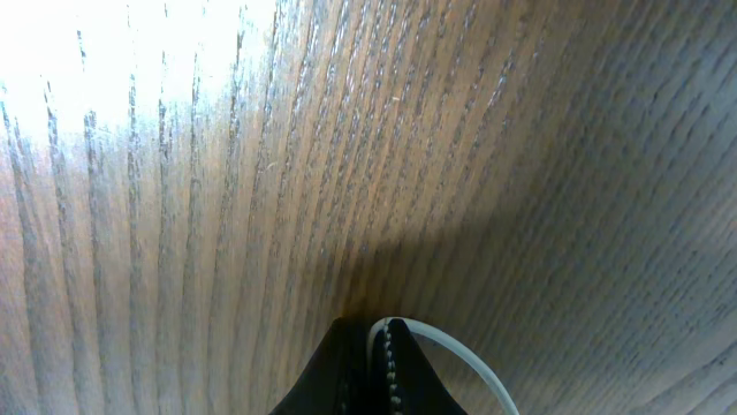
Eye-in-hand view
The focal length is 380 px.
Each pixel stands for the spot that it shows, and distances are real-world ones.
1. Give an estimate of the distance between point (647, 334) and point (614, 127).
about 2.6 inches
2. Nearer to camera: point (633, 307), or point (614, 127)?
point (614, 127)
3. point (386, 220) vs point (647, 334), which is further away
point (647, 334)
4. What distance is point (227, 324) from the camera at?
about 3.7 inches
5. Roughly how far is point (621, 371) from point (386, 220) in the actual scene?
about 3.6 inches
